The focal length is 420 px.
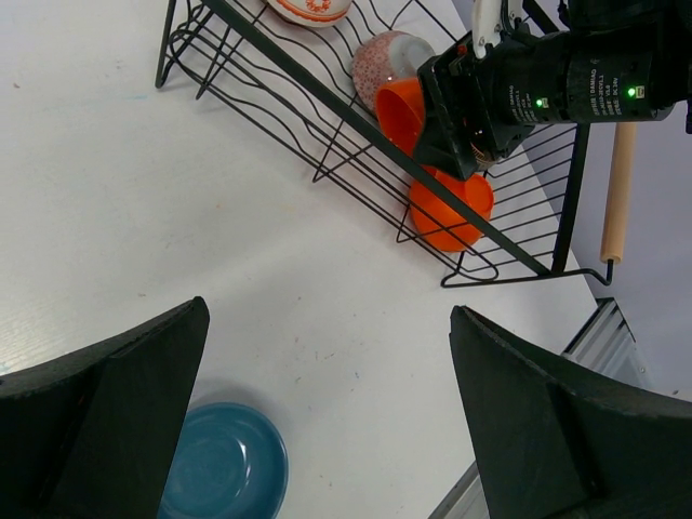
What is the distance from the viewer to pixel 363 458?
0.435 metres

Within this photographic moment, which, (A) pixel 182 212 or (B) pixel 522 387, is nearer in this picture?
(B) pixel 522 387

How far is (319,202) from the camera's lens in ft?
1.521

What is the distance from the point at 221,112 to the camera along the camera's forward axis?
422mm

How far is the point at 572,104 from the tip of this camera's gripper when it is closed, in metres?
0.233

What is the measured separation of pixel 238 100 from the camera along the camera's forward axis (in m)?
0.431

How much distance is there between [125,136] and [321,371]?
0.285 meters

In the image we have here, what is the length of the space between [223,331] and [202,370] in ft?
0.125

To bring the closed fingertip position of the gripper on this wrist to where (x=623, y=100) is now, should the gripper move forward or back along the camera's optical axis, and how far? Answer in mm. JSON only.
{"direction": "forward", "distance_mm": 103}

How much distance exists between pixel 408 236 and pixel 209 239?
23.3 cm

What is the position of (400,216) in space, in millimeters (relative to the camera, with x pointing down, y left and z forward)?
(-56, -69, 518)

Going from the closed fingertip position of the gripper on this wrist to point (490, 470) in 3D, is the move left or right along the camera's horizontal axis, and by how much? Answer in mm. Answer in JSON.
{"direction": "right", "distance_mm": 43}

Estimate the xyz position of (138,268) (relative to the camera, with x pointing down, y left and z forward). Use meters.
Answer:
(0.005, 0.175, 0.358)

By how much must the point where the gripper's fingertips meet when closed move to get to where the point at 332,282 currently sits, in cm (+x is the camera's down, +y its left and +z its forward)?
(0.4, 0.7, 30.4)

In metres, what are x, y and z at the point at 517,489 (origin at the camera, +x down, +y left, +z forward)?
(0.049, -0.037, 0.090)

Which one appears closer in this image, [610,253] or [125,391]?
[125,391]

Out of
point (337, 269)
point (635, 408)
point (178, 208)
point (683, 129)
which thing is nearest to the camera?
point (635, 408)

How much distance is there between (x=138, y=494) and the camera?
0.335 feet

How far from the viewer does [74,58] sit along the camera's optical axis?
1.186 feet

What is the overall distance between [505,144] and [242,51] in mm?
291

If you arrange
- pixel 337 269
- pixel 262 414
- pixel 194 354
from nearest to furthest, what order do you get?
pixel 194 354
pixel 262 414
pixel 337 269

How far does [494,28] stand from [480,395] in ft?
0.936

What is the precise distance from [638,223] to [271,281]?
583 millimetres

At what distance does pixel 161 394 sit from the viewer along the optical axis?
11.3 centimetres

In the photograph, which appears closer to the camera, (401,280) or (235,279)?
(235,279)

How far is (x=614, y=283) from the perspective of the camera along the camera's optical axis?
2.382 feet

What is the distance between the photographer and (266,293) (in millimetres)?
413
